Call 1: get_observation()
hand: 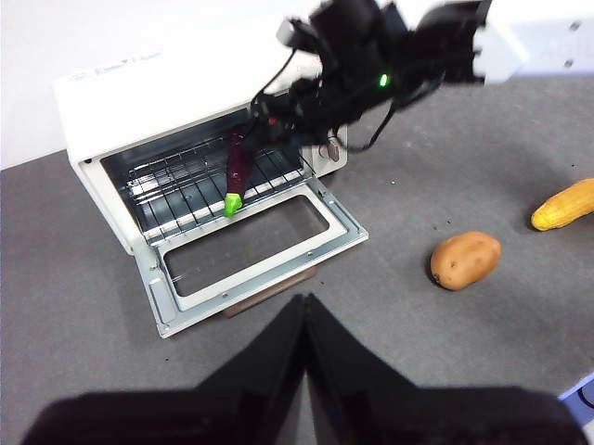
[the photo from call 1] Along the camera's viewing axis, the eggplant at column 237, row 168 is 571 mm out.
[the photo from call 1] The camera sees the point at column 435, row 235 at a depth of 613 mm.
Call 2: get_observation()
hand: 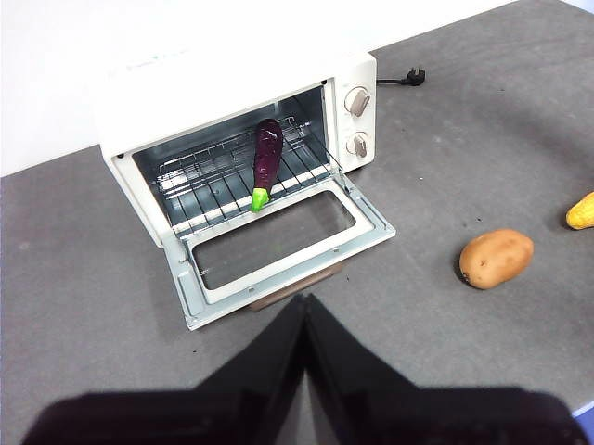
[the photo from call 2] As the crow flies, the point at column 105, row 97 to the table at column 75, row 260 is 260 mm.
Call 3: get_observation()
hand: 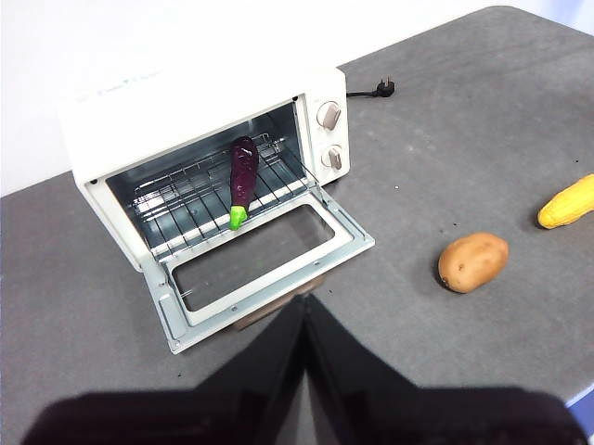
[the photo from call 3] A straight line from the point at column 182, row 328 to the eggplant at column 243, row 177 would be 213 mm long.
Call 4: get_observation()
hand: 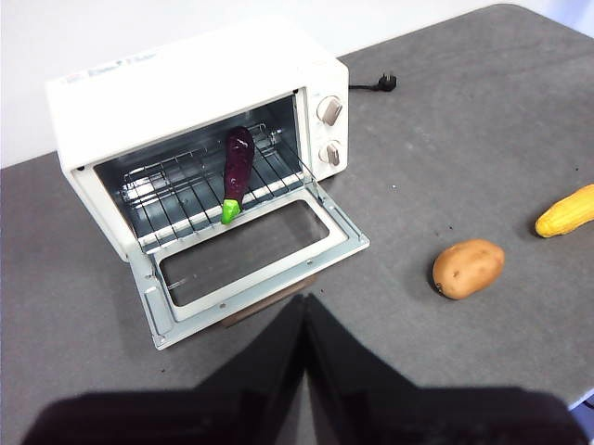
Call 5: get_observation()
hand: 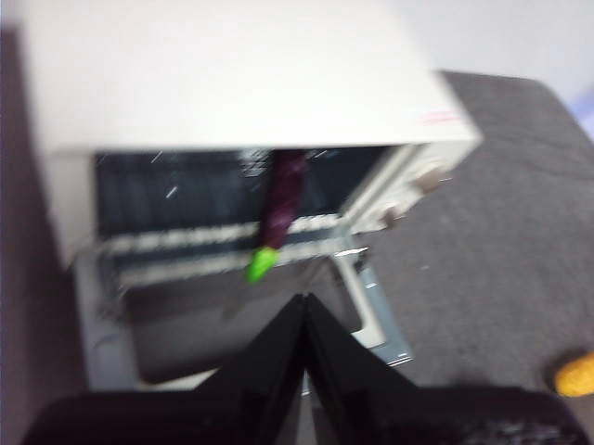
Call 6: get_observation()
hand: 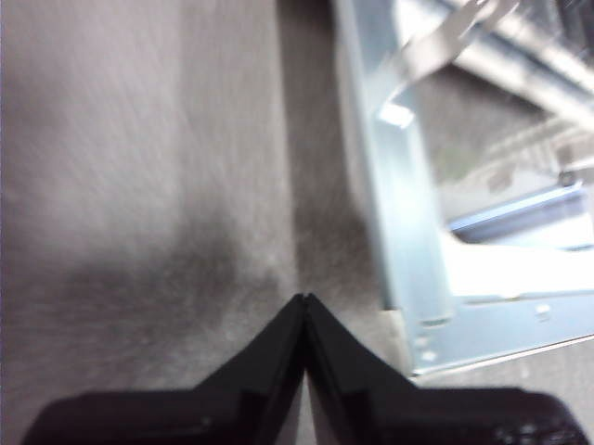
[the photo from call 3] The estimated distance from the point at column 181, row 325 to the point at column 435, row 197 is 422 mm.
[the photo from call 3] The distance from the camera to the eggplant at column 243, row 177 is 581 mm.
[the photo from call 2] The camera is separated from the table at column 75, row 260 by 656 mm.
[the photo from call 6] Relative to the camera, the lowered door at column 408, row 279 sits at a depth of 130 mm.
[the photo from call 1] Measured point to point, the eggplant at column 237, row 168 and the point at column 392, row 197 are 254 mm apart.
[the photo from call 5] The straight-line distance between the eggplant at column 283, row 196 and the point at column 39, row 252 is 237 mm.
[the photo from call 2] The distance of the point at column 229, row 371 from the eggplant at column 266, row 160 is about 507 mm.
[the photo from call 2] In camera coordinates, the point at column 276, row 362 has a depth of 88 mm.
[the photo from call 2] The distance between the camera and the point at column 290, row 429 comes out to 94 mm.
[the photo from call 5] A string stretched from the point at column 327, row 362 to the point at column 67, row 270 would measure 387 mm.
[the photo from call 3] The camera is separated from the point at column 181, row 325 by 514 mm.
